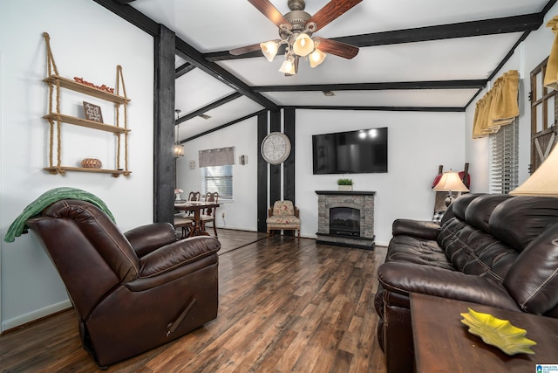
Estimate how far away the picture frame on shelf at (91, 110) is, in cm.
221.1
